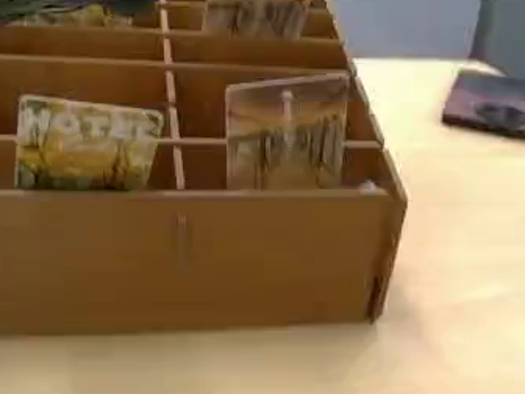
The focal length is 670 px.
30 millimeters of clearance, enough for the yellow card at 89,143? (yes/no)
No.
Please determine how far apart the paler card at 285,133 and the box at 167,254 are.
76 millimeters.
